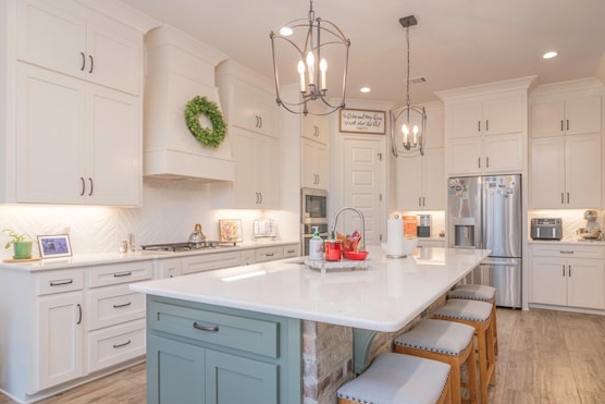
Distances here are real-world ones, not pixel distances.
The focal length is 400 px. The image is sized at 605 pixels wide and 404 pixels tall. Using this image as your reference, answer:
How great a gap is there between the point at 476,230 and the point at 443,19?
2.85 metres

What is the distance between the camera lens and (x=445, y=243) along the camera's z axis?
5.44 meters

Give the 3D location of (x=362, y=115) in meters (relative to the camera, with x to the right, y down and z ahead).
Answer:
(0.89, -1.27, 5.82)

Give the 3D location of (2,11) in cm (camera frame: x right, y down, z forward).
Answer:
(-197, -125, 263)

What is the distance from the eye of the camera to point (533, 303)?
5.01 metres

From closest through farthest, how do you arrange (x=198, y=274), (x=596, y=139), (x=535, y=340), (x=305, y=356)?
(x=305, y=356) → (x=198, y=274) → (x=535, y=340) → (x=596, y=139)

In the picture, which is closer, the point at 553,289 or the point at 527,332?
the point at 527,332

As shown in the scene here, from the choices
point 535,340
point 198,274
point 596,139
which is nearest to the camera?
point 198,274

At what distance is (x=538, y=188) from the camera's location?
5.17 meters

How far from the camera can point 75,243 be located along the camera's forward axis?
10.7ft

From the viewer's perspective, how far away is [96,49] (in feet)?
10.1

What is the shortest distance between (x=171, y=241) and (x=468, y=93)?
4.20 meters

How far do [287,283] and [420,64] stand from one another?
353 cm

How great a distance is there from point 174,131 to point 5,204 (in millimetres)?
1397

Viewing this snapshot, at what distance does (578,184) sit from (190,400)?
524 centimetres

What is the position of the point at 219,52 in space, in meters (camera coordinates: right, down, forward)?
(-0.86, -1.54, 4.10)

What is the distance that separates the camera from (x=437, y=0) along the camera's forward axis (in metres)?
3.10

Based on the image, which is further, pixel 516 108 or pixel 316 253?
pixel 516 108

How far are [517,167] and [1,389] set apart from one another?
557 centimetres

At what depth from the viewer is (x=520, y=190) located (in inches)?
195

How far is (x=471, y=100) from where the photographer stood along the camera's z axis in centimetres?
530

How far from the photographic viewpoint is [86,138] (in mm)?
3006
